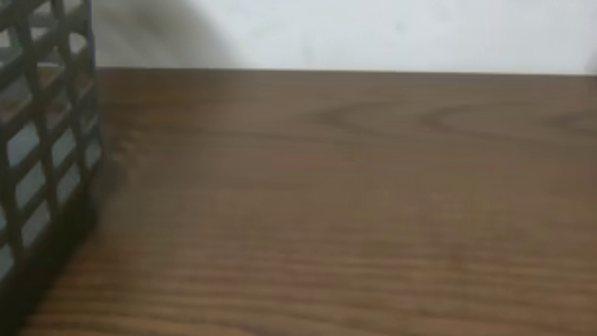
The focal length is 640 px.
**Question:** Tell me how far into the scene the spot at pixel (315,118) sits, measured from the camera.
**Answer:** 53.8 cm

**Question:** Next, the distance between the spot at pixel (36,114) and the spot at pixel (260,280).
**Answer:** 14.4 cm

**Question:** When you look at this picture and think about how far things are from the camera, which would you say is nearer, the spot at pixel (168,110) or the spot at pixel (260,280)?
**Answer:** the spot at pixel (260,280)

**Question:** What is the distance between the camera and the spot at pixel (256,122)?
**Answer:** 53.9 cm

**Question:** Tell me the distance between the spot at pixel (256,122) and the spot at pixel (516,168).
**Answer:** 21.6 cm

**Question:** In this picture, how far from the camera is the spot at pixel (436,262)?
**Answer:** 37.2 cm

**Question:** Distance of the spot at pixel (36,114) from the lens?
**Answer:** 32.2 cm

